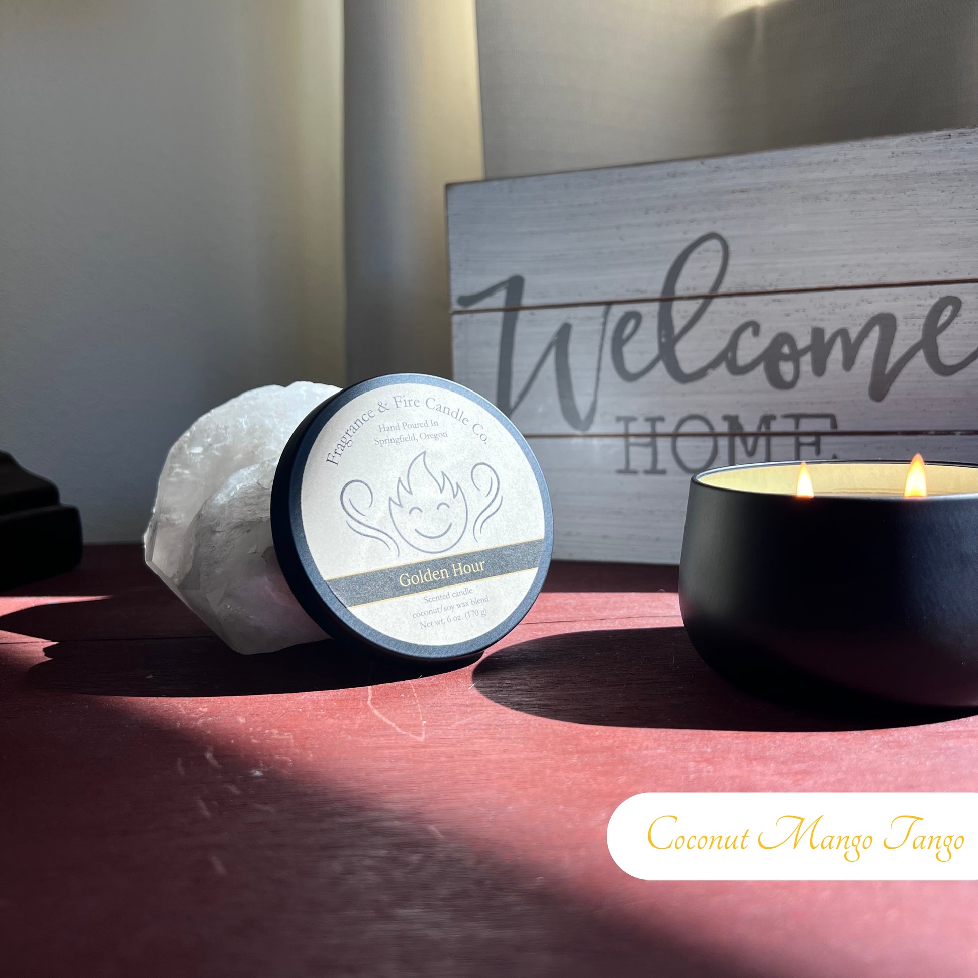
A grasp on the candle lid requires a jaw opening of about 78mm.
